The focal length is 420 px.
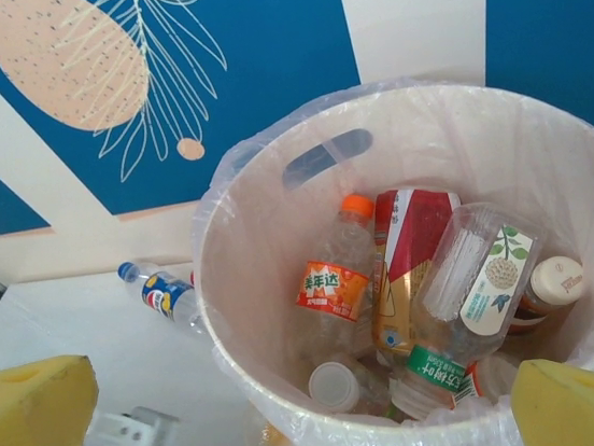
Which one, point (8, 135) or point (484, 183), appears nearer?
point (484, 183)

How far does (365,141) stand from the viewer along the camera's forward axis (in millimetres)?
373

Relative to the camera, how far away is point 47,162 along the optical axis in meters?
0.58

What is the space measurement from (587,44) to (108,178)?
58.6cm

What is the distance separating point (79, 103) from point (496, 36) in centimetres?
46.3

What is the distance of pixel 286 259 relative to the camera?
0.39 m

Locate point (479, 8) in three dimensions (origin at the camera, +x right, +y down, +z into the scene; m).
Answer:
(0.165, -0.194, 0.381)

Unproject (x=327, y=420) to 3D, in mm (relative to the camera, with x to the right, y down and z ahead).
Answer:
(14, 89, 188)

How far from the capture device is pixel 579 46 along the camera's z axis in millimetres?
399

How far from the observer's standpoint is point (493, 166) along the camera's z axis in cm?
34.4

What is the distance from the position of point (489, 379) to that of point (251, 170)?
230mm

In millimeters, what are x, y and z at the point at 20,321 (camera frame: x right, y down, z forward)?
(-500, 178, 757)

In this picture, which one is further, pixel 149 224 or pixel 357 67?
pixel 149 224

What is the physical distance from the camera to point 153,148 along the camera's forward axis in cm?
54.7

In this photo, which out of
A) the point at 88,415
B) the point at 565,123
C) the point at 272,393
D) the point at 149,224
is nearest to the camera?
the point at 88,415

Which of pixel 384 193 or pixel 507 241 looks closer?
pixel 507 241

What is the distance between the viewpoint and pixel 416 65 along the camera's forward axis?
428 mm

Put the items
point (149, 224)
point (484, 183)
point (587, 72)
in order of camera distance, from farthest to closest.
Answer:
1. point (149, 224)
2. point (587, 72)
3. point (484, 183)

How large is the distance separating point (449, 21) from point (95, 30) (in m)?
0.35

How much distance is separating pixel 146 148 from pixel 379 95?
1.092 feet

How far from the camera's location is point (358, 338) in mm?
381

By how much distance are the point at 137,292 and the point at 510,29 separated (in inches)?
25.22

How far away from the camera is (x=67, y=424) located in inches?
3.36
